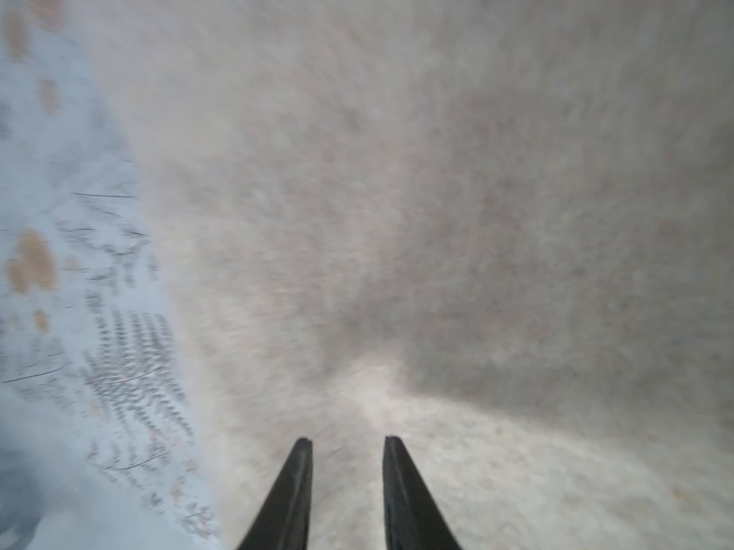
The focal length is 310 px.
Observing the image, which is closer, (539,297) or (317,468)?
(539,297)

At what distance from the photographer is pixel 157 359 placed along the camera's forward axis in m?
0.207

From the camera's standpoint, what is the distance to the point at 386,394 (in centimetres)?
11.2

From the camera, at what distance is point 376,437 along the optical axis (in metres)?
0.117

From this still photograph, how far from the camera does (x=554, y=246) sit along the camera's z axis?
8.6 centimetres

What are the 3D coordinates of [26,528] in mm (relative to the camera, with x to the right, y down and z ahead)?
(-371, 258, 314)

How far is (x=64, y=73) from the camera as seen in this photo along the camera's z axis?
0.168 m

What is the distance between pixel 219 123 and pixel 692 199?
0.438ft

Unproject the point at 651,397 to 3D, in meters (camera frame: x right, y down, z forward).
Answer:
(0.073, 0.030, 0.086)

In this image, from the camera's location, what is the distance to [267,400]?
12.7cm

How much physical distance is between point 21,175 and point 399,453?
0.299 metres

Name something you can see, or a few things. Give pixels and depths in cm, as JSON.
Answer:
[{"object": "fuzzy cream scarf", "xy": [484, 191], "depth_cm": 8.9}]

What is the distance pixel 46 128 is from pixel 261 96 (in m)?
0.189

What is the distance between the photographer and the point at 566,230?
3.32 inches

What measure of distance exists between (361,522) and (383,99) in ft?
0.468

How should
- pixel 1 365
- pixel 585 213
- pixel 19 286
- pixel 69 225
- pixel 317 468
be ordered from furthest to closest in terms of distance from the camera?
pixel 1 365, pixel 19 286, pixel 69 225, pixel 317 468, pixel 585 213

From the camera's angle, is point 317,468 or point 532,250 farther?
point 317,468

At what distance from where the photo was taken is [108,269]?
199 mm
